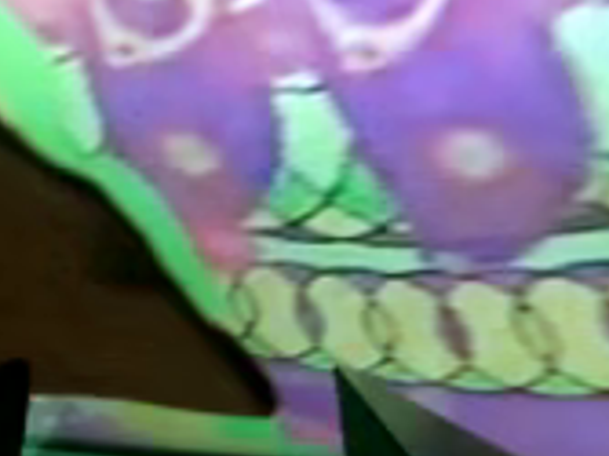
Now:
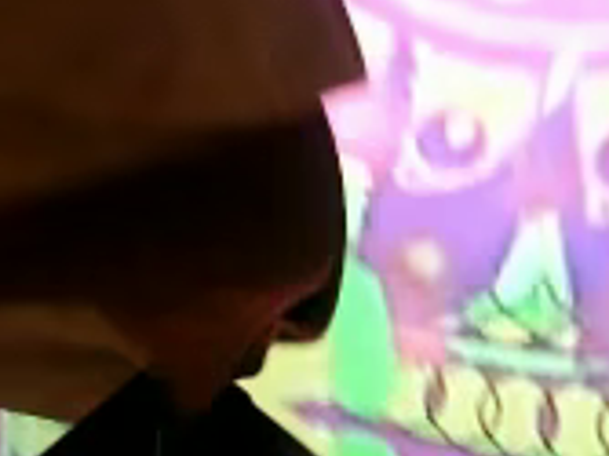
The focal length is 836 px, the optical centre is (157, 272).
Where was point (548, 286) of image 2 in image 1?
[351, 168]
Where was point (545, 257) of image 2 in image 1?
[331, 128]
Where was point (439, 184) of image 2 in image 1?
[167, 46]
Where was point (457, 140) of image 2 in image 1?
out of view
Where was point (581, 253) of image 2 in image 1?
[373, 116]
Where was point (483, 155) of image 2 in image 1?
out of view
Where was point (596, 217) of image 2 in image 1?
[371, 60]
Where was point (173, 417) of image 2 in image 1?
on the gripper
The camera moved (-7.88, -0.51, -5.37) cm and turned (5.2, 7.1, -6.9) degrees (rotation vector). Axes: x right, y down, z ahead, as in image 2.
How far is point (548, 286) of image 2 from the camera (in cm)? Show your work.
Same point in image 1: (351, 168)
Lens distortion: small
Corrected for the turn = (351, 168) rotated by (-5.2, -7.1, 6.9) degrees = (250, 263)
Disparity in x = 250 - 548 = -298 px
Pixels from centre = 250 - 157 = 93 px
Depth = (focal length * move right - pixels from centre * move ahead) / disparity = (836 * (-7.88) - 93 * (-5.37)) / (-298) = (-6587.68 - (-499.41)) / (-298) = -6088.27 / (-298) = 20.4 cm
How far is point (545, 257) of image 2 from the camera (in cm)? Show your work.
Same point in image 1: (331, 128)
Lens distortion: small
Corrected for the turn = (331, 128) rotated by (-5.2, -7.1, 6.9) degrees = (235, 222)
Disparity in x = 235 - 545 = -310 px
Pixels from centre = 235 - 157 = 78 px
Depth = (focal length * move right - pixels from centre * move ahead) / disparity = (836 * (-7.88) - 78 * (-5.37)) / (-310) = (-6587.68 - (-418.86)) / (-310) = -6168.82 / (-310) = 19.9 cm
